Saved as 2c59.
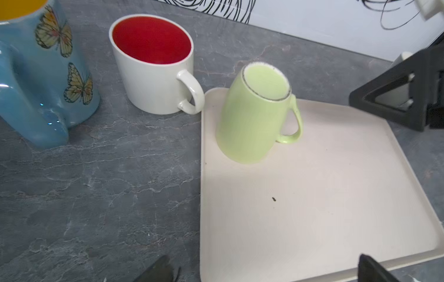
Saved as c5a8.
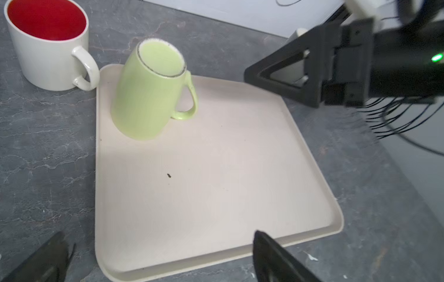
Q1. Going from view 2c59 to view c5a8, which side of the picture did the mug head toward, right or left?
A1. left

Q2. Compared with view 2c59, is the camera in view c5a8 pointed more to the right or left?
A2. right

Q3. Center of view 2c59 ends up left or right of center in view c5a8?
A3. left

